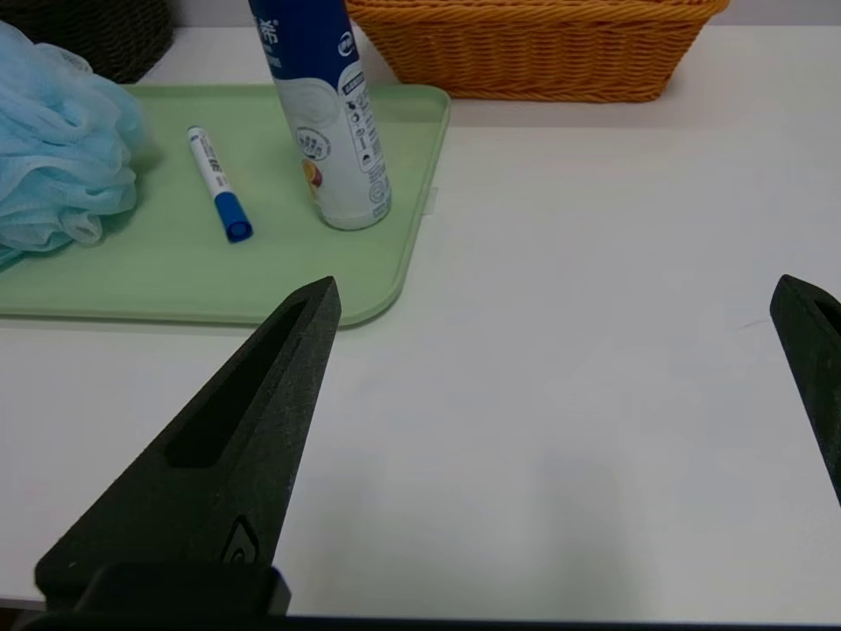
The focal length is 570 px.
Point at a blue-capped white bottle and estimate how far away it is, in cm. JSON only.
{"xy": [303, 27], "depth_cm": 27.5}
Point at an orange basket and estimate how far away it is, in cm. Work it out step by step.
Pixel: (595, 51)
Opposite edges: (379, 51), (686, 51)
Apparent size = 686 − 379 = 307 px
True size ≈ 24.0 cm
Distance from the camera = focal length × true size / apparent size = 570 × 24.0 / 307 = 44.6 cm
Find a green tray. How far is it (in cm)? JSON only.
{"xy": [163, 272], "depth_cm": 35.0}
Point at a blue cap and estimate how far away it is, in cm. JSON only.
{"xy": [237, 226], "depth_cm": 36.5}
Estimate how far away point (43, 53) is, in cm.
34.7
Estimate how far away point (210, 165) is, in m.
0.402
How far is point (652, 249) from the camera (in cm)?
35.2
